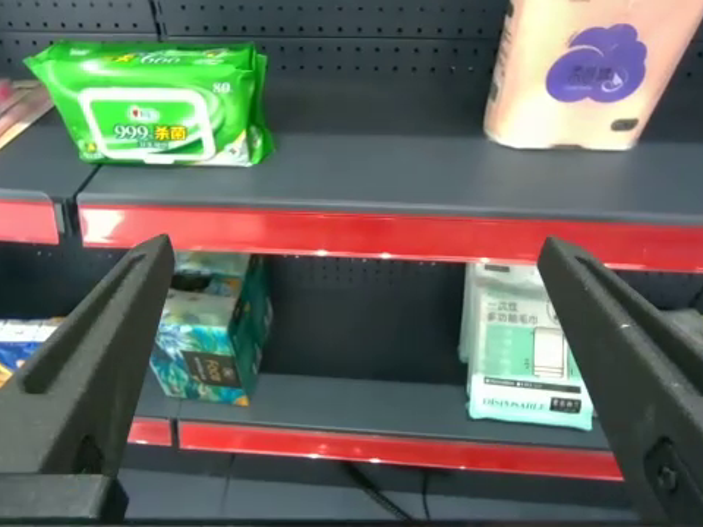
What depth would a depth sensor at the camera report for the surface at (469, 85)? Tell me briefly.

Maybe 63.9 cm.

Find the depth of the surface at (517, 278). Tell me briefly.

Approximately 75.6 cm.

For the log: distance between the surface at (410, 40) and the surface at (677, 131)? Tell me briefly.

Around 32.7 cm.

Find the distance between the surface at (330, 360) and the camera. Answer in a sentence.

That's 82.8 cm.

